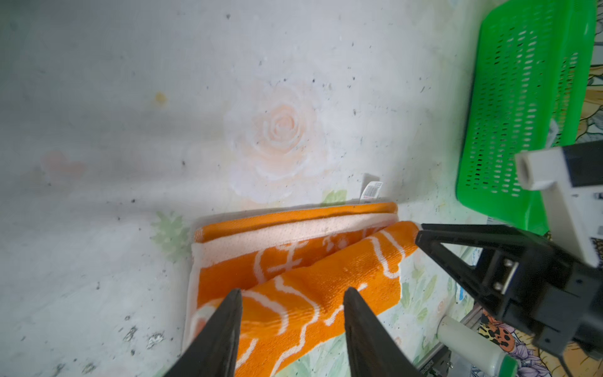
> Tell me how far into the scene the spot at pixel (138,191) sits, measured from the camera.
13.0 centimetres
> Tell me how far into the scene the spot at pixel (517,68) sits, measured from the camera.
29.8 centimetres
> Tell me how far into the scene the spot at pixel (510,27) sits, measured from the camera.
30.6 centimetres
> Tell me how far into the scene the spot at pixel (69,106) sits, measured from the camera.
11.0 centimetres
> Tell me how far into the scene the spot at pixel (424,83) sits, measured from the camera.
28.2 centimetres
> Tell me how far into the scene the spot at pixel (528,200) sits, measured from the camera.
28.4 centimetres
